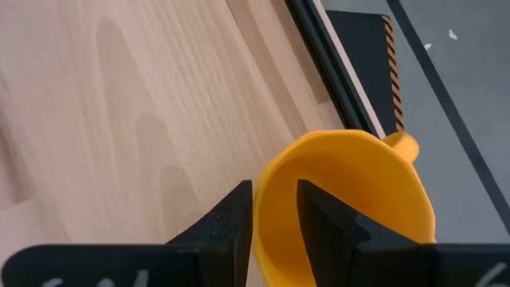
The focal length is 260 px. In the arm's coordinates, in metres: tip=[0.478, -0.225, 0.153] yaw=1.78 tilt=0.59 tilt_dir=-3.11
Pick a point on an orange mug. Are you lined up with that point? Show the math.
Orange mug: at (368, 179)
Where the gripper would land: (250, 196)
Offset right in the picture: about 0.056 m
Offset up in the picture: about 0.007 m
Picture right, in the arm's axes = (cos(yaw), sin(yaw)) = (cos(1.78), sin(1.78)) = (-0.208, 0.978)
Picture up, in the arm's axes = (-sin(yaw), cos(yaw)) = (-0.978, -0.208)
Move = offset right * picture right + offset up * picture up = 0.056 * (-0.208, 0.978) + 0.007 * (-0.978, -0.208) = (-0.018, 0.053) m
New position = tip + move = (0.478, -0.225) + (-0.018, 0.053) = (0.460, -0.172) m
Length of the move = sqrt((-0.018)^2 + 0.053^2) = 0.056 m
Lined up (within 0.02 m)? 0.056 >= 0.02, so no
